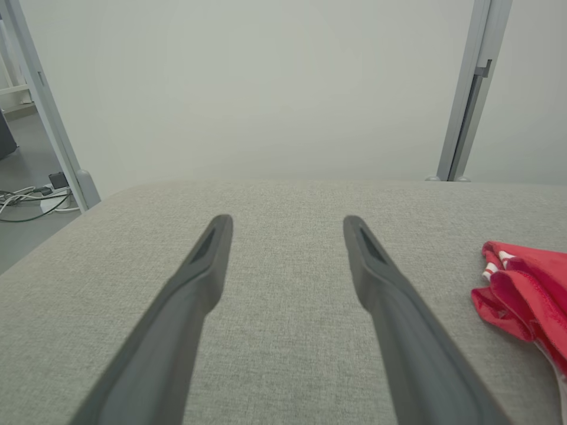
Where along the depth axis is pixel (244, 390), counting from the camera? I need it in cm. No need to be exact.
18 centimetres.
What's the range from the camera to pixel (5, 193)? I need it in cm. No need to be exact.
131 centimetres.
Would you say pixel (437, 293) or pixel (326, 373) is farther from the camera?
Pixel (437, 293).
